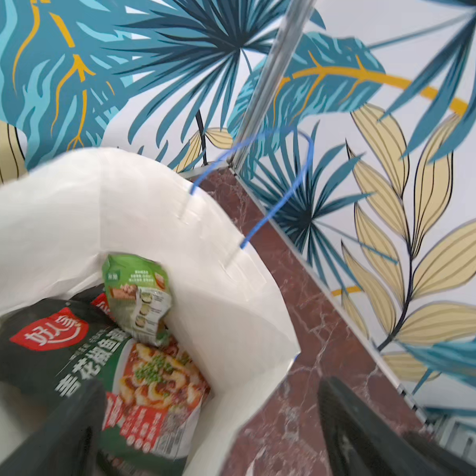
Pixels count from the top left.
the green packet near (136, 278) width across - 3.7 in
